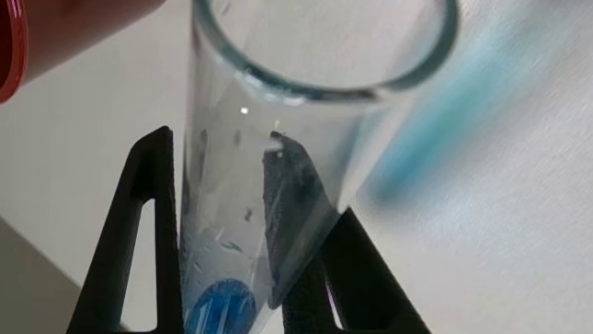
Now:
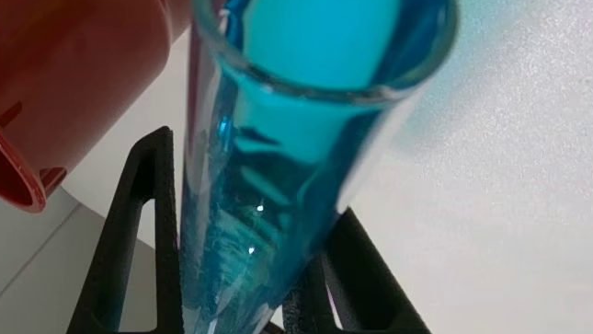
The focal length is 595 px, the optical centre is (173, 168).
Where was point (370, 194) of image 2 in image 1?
hidden
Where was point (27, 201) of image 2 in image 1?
out of view
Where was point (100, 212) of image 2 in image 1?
out of view
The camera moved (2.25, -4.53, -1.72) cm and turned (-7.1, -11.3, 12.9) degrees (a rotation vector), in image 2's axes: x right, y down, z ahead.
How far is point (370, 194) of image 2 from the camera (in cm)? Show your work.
Same point in image 1: hidden, so can't triangulate
Depth ≈ 23.2 cm
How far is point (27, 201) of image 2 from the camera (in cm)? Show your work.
Same point in image 1: out of view, so can't triangulate
Depth ≈ 19.5 cm
